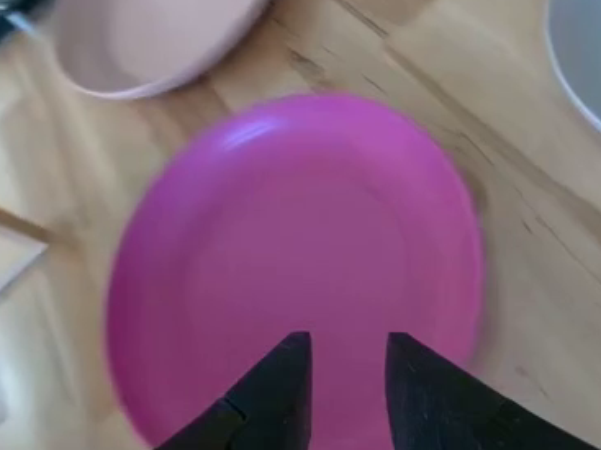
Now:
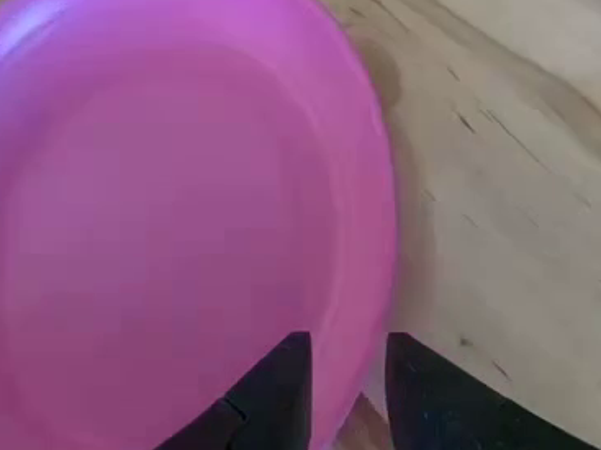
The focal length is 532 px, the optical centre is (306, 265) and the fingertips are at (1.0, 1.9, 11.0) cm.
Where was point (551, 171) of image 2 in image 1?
[582, 264]
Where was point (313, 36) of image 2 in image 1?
[429, 161]
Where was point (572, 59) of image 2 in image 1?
[600, 194]
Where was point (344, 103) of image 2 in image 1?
[449, 209]
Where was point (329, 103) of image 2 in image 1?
[439, 208]
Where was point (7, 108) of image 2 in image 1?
[213, 189]
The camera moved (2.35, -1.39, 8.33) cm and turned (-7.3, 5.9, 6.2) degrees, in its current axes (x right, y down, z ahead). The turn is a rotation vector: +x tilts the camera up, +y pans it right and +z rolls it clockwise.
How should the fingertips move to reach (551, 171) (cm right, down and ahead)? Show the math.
In image 1: (582, 264)
Lens distortion: small, but the shift is too small to rely on once the turn is undone
Depth ~ 14.2 cm
Right of the camera = (x - centre x) * depth / focal length = (551 - 306) * 14.2 / 532 = 6.5 cm
Down from the camera = (y - centre y) * depth / focal length = (171 - 265) * 14.2 / 532 = -2.5 cm
Offset = (right, down, depth) - fingertips = (6.5, -2.5, 14.2) - (1.0, 1.9, 11.0) = (5.5, -4.4, 3.2) cm
Between the fingers? no
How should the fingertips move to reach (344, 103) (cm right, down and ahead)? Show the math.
In image 1: (449, 209)
Lens distortion: small
Without the rotation = (449, 209) rotated by (7.3, -5.9, -6.2) degrees = (384, 129)
Disparity in x = 384 - 344 = 40 px
Pixels from centre = 384 - 306 = 78 px
Depth = (focal length * move right - pixels from centre * move ahead) / disparity = (532 * 2.35 - 78 * 8.33) / 40 = (1250.2 - 649.74) / 40 = 600.46 / 40 = 15.0 cm
Right of the camera = (x - centre x) * depth / focal length = (344 - 306) * 15.0 / 532 = 1.1 cm
Down from the camera = (y - centre y) * depth / focal length = (103 - 265) * 15.0 / 532 = -4.6 cm
Offset = (right, down, depth) - fingertips = (1.1, -4.6, 15.0) - (1.0, 1.9, 11.0) = (0.1, -6.5, 4.0) cm
Between the fingers? no
